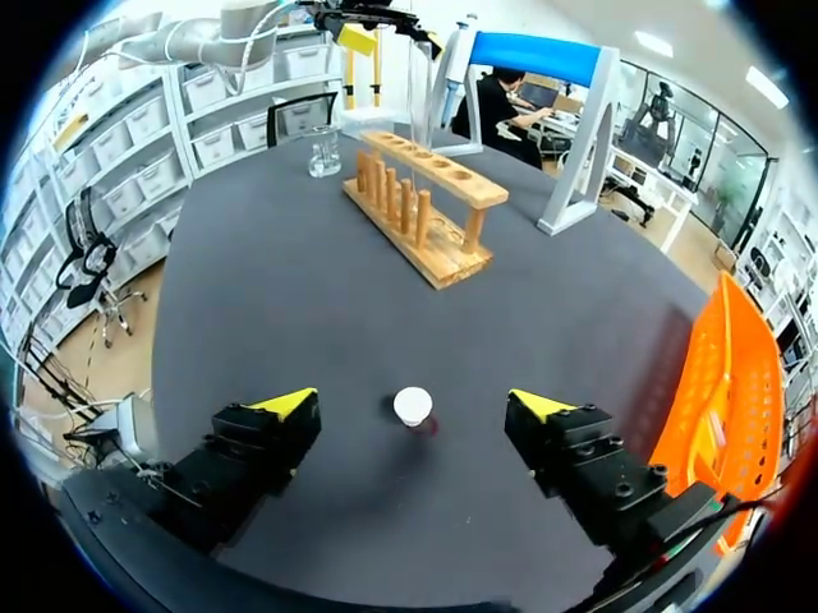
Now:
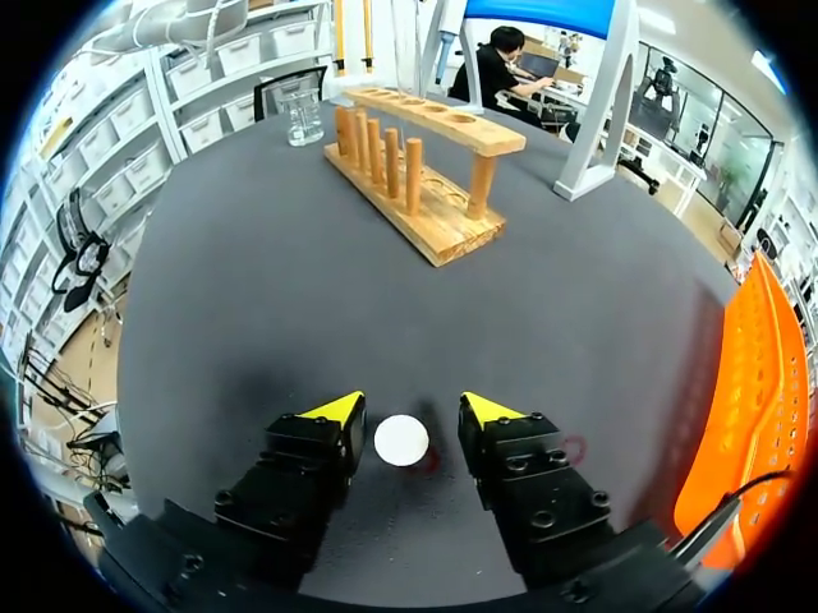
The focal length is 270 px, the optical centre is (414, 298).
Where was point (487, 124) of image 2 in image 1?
[481, 180]
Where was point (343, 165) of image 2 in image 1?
[361, 201]
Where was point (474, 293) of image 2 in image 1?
[466, 310]
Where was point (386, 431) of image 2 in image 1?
[402, 398]
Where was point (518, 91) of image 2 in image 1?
[518, 121]
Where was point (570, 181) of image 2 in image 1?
[551, 219]
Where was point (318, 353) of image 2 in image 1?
[348, 350]
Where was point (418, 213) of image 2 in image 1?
[424, 247]
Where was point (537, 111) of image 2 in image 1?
[537, 140]
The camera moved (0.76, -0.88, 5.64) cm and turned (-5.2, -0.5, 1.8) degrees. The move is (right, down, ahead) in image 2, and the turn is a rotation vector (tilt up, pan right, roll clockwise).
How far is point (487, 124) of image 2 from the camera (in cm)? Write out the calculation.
Match in image 1: (481, 180)
Lens distortion: too large to triangulate
Depth ~ 14.6 cm
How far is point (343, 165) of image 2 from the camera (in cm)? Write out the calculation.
Match in image 1: (361, 201)
Lens distortion: too large to triangulate
Depth ~ 26.2 cm
